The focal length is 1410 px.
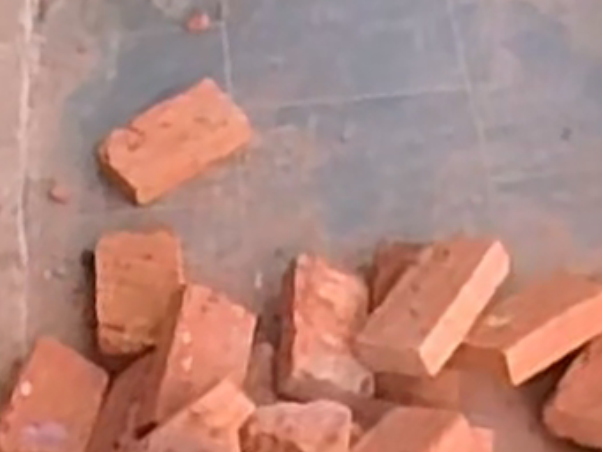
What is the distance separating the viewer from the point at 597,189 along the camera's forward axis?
71.30 inches

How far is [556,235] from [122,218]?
0.539m

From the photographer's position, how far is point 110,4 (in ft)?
6.423

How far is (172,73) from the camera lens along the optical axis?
189.7cm

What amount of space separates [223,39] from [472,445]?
2.291 feet

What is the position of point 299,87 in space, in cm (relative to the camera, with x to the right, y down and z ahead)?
(-0.4, -18.3, 188.5)

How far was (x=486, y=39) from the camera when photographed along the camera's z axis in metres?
1.928

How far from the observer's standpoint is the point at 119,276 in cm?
164.1

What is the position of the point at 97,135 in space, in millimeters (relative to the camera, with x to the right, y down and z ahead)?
(-266, -119, 1837)

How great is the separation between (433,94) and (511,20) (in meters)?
0.163

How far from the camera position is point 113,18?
76.67 inches

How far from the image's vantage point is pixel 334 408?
147.2 cm

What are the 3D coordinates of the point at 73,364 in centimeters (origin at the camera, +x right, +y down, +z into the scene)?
(-25.8, 15.7, 157.8)

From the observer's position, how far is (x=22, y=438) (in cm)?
150.7

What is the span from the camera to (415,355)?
1531 mm

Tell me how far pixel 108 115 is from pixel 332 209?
33.4cm

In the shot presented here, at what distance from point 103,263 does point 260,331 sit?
7.95 inches
